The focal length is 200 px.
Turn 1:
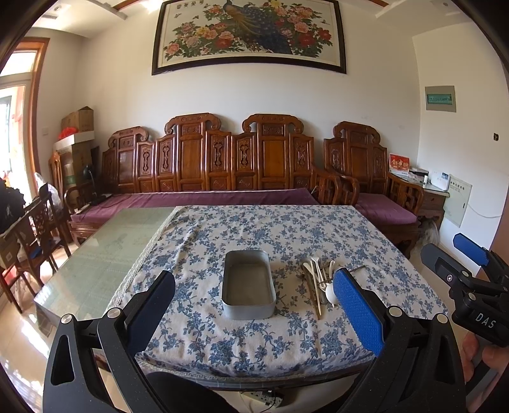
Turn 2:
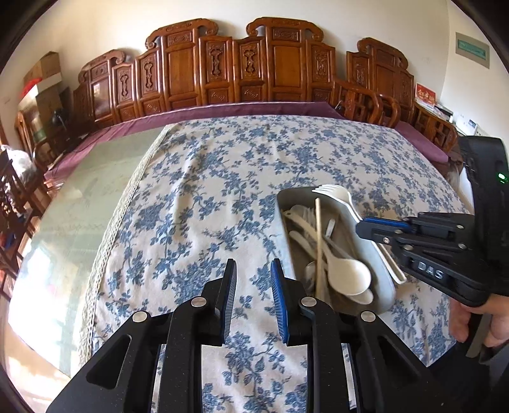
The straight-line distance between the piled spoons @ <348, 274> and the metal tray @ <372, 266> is 38 mm.
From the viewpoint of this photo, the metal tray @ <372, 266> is 223 mm away.
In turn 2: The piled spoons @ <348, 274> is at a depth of 225 mm.
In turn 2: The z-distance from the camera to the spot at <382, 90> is 1028 mm.
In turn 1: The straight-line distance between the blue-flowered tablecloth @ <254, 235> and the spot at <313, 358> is 507 mm.
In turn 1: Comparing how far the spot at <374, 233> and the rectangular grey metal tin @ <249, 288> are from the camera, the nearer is the rectangular grey metal tin @ <249, 288>.
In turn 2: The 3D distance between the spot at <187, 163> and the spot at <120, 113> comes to 1242 mm.
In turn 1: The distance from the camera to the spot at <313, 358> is 303 mm.
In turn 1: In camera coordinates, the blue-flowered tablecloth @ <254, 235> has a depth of 748 mm.
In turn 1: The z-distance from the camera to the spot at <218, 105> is 1470 mm.
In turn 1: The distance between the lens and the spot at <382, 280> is 484 mm.
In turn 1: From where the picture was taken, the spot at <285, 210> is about 964 mm away.
